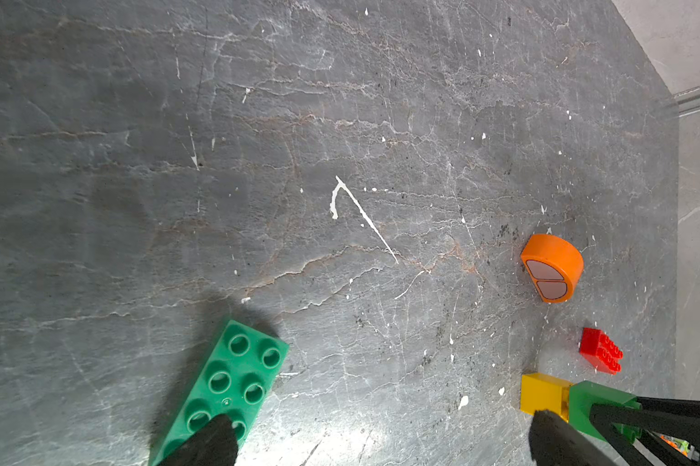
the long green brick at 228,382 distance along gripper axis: 3.7 centimeters
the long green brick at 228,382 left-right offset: 7.1 centimeters to the left
